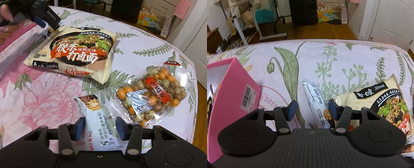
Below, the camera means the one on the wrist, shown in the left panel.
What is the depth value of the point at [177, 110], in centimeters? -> Approximately 19.3 cm.
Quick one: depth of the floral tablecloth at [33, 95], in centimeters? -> Around 17.4 cm.
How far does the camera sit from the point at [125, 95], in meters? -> The point at [125, 95] sits about 0.174 m away.
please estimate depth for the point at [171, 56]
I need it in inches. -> About 11.7 in from the camera.
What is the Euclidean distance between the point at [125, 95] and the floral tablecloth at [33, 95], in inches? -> I'd say 6.3 in.
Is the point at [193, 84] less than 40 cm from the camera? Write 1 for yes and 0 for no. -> 1
